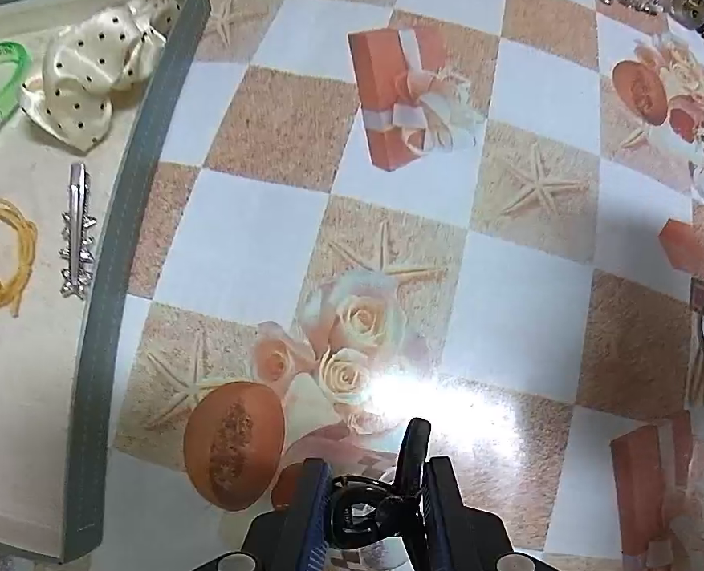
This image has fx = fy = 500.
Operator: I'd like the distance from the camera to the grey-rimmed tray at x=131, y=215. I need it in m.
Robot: 0.20 meters
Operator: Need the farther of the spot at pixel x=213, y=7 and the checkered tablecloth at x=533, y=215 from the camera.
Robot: The spot at pixel x=213, y=7
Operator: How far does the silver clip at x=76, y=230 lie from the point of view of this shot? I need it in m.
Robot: 0.21 meters
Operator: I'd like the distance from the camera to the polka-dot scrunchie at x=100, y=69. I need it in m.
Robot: 0.19 meters
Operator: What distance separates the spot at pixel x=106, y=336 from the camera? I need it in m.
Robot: 0.19 meters
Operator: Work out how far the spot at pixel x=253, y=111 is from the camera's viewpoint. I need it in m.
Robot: 0.24 meters
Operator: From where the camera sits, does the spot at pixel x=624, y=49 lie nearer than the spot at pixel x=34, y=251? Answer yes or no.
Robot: No
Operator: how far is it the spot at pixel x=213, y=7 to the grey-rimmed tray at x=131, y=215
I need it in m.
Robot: 0.15 meters
